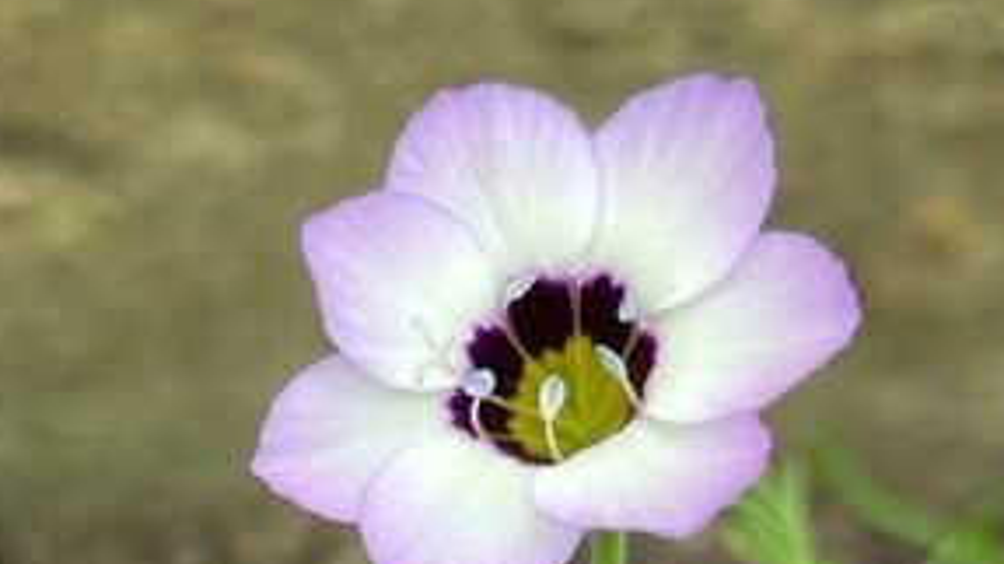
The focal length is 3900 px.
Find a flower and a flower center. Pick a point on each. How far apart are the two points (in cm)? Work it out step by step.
Flower: pixel (550, 334), depth ≈ 16.1 cm
Flower center: pixel (554, 369), depth ≈ 16.2 cm
Offset across the image ≈ 0.1 cm
Depth offset = 16.2 − 16.1 = 0.1 cm
Total distance = √(offset across the image² + depth offset²) = √(0.1² + 0.1²) = 0.1 cm
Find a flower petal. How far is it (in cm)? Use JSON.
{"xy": [655, 474], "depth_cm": 14.8}
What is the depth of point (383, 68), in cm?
22.3
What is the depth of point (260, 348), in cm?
25.0
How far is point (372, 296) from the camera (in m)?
0.15
